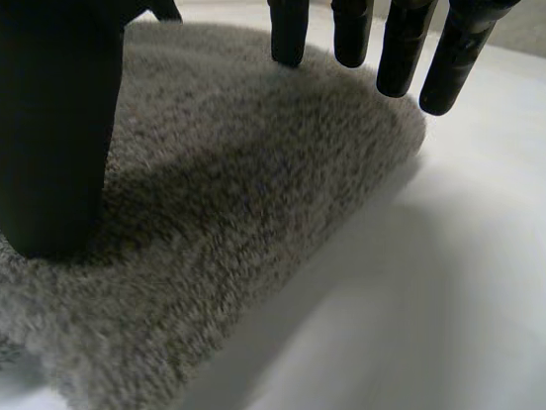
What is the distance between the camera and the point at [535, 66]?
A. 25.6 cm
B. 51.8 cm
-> B. 51.8 cm
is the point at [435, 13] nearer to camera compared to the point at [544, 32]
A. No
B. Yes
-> A. No
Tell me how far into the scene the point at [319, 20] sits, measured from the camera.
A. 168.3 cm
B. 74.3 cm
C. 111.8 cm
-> B. 74.3 cm
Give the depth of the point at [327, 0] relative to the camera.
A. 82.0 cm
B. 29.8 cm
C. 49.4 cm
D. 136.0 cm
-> A. 82.0 cm
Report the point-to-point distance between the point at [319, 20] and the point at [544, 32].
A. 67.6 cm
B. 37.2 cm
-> B. 37.2 cm
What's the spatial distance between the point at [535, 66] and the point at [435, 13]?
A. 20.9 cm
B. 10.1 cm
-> A. 20.9 cm
